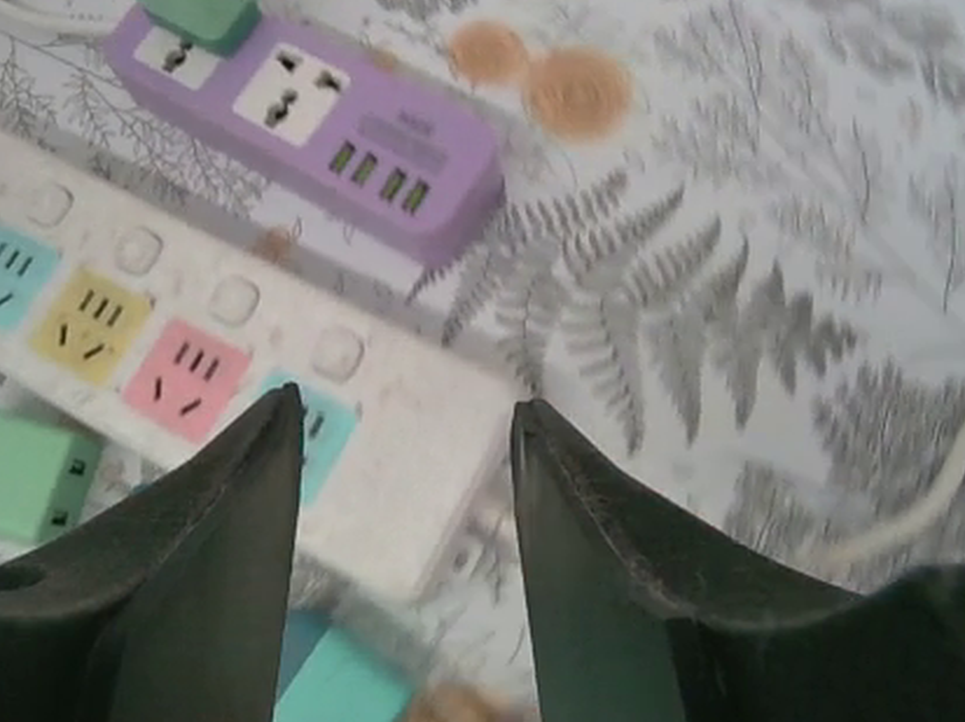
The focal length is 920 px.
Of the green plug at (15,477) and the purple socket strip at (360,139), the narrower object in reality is the green plug.
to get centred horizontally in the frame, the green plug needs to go right.
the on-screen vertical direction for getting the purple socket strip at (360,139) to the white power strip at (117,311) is down
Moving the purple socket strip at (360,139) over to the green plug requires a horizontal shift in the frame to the left.
